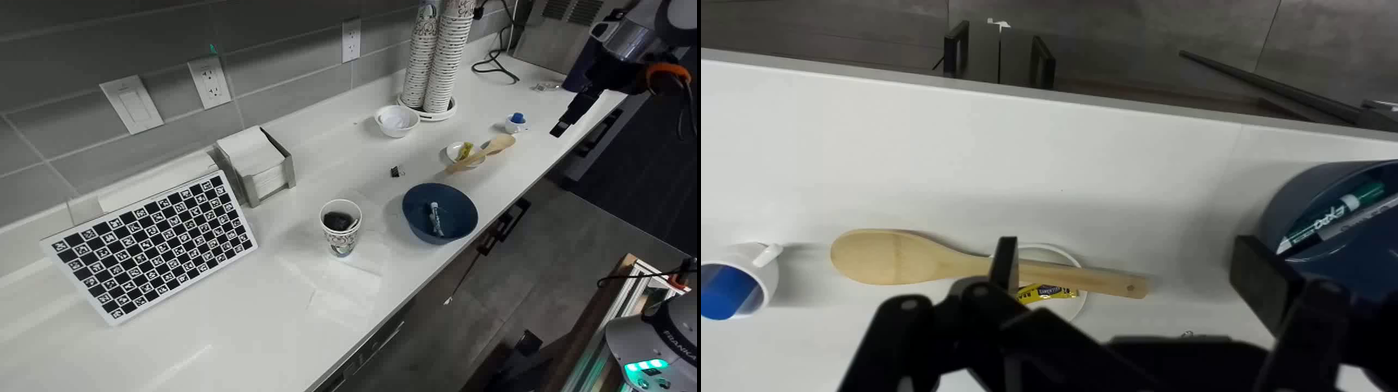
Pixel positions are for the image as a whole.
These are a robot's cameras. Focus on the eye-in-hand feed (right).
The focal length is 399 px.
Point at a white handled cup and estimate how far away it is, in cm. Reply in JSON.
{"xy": [768, 275], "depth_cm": 34.8}
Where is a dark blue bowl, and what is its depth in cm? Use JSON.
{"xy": [1295, 201], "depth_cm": 36.6}
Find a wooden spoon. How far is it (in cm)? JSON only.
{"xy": [940, 265], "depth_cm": 36.6}
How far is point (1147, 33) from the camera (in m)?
1.14
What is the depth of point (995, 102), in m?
0.33
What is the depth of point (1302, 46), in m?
1.19
